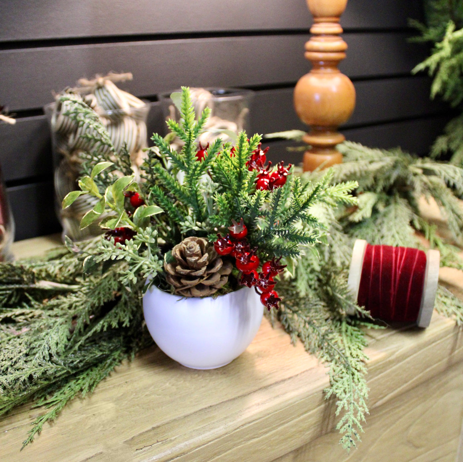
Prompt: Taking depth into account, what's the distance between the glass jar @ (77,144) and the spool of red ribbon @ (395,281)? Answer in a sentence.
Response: The vector from the glass jar @ (77,144) to the spool of red ribbon @ (395,281) has a length of 14.2 inches.

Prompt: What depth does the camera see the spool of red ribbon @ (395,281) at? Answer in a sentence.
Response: The estimated depth of the spool of red ribbon @ (395,281) from the camera is 24.9 inches.

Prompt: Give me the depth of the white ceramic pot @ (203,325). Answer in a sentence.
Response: Measured from the camera, the white ceramic pot @ (203,325) is 22.1 inches away.

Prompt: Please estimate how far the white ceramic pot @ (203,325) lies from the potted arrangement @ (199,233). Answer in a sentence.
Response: Measured in 3D, the distance from the white ceramic pot @ (203,325) to the potted arrangement @ (199,233) is 3.0 inches.

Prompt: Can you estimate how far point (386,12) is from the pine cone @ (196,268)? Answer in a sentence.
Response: The straight-line distance between the pine cone @ (196,268) and point (386,12) is 26.5 inches.

